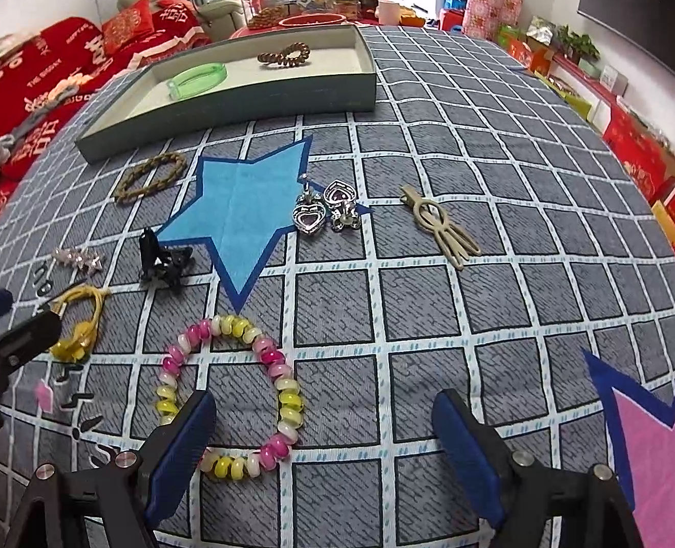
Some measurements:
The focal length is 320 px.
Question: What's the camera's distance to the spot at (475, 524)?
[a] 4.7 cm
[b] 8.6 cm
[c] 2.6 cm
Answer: [b] 8.6 cm

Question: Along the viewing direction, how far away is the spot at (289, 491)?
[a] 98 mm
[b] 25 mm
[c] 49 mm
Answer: [a] 98 mm

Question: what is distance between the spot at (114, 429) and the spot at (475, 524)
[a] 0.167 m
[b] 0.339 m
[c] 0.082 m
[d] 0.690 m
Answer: [a] 0.167 m

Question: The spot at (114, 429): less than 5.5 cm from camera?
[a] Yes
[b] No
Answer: [b] No

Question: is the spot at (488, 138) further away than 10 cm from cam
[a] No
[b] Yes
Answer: [b] Yes

